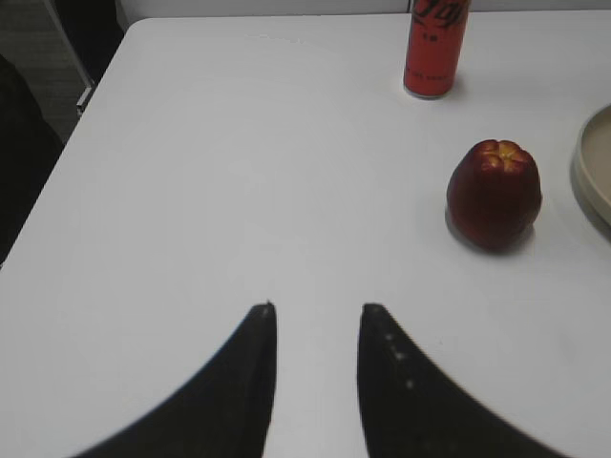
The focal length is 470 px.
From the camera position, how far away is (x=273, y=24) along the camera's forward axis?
24.12 inches

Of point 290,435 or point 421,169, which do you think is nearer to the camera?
point 290,435

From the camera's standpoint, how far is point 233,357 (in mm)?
89

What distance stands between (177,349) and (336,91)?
322mm

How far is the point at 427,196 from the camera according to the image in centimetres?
42.0

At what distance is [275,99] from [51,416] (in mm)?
354

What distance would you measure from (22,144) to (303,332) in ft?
2.58

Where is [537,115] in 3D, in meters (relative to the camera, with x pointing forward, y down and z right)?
(0.487, -0.100, 0.238)

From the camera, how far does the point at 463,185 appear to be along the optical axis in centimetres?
35.7

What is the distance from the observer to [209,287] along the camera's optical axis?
1.200 feet

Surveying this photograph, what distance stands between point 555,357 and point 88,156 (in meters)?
0.43

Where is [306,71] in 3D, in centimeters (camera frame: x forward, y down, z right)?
(54.4, -16.5, 0.2)

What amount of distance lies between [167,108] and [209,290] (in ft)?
0.78

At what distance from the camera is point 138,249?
0.39 m

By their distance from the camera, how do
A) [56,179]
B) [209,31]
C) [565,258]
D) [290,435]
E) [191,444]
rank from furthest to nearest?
[209,31]
[56,179]
[565,258]
[290,435]
[191,444]

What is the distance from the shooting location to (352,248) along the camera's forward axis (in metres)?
0.39

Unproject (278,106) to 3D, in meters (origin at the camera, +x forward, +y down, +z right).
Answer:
(0.506, -0.115, -0.029)

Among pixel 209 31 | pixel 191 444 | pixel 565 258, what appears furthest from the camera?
pixel 209 31

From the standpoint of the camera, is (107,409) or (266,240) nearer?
(107,409)

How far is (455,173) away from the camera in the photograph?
37.0 cm

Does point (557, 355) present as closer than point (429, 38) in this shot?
Yes

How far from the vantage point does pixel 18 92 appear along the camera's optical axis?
87.7 centimetres

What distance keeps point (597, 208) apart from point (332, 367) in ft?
0.82
